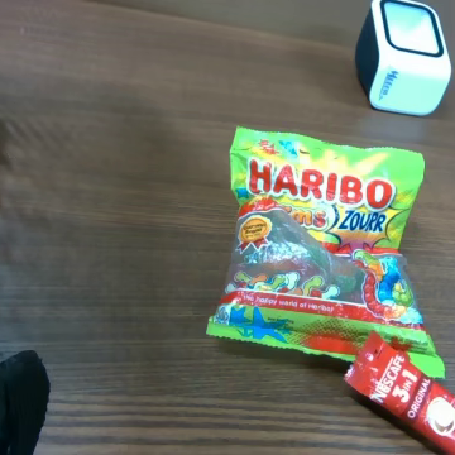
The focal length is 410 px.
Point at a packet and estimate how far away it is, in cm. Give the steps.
Position in the image: (383, 377)
Endpoints: (404, 421), (433, 381)
Apparent size = √((433 − 404)² + (421 − 381)²) = 49 px
True size ≈ 2.7 cm
Distance = focal length × true size / apparent size = 410 × 2.7 / 49 = 22.6 cm
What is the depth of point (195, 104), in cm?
40.7
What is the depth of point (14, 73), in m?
0.381
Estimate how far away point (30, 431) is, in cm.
8.8
